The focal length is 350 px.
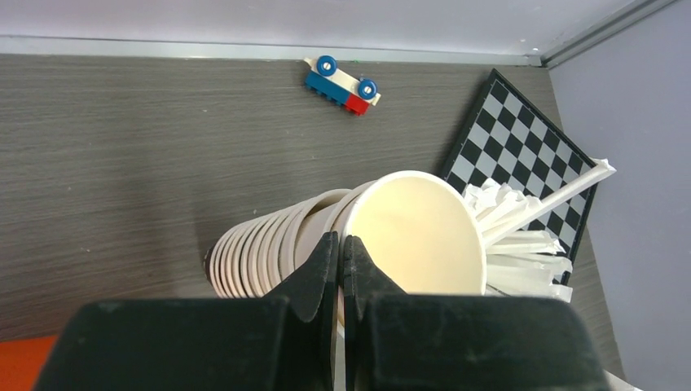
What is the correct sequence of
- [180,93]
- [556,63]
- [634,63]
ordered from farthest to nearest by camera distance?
[556,63]
[634,63]
[180,93]

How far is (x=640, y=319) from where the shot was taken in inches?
25.98

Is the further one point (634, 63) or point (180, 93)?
point (634, 63)

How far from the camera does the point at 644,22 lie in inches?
23.61

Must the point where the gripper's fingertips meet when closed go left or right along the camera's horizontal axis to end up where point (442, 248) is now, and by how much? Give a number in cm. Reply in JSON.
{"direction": "right", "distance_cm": 5.6}

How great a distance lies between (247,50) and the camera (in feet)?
1.606

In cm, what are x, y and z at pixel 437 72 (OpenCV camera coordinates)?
(16.0, -21.7, 61.0)

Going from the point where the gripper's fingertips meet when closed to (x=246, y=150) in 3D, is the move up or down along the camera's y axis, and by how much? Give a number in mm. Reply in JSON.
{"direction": "up", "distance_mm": 81}

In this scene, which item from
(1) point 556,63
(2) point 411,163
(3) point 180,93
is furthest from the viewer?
(1) point 556,63

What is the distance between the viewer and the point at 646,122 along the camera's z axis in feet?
2.021

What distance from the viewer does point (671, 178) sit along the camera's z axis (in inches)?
23.41

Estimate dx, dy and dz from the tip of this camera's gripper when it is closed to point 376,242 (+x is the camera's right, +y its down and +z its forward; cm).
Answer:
(2.1, 0.8, 5.4)

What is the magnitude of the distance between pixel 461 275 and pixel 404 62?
0.487 m

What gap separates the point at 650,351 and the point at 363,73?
0.733 m

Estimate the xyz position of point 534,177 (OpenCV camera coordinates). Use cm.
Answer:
(34.1, -3.6, 63.0)

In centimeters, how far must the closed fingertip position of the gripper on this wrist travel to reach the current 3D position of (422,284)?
7.2

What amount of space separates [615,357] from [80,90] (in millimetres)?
969

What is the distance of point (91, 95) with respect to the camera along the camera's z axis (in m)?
0.408

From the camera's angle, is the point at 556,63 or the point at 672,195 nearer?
the point at 672,195

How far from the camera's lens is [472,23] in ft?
1.842

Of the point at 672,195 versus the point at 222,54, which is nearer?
the point at 222,54

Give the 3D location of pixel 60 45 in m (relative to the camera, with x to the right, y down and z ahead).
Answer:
(-0.332, -0.178, 0.406)

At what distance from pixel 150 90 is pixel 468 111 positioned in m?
0.497

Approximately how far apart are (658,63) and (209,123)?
731 mm

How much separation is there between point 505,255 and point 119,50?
20.18 inches

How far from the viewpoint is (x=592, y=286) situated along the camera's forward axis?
676 mm

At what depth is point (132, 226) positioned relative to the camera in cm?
40.2
